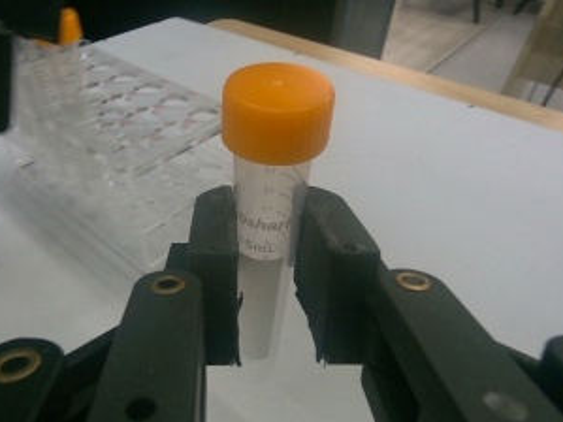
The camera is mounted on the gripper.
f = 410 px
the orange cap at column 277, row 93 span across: 18 mm.
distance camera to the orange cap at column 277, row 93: 65 mm.
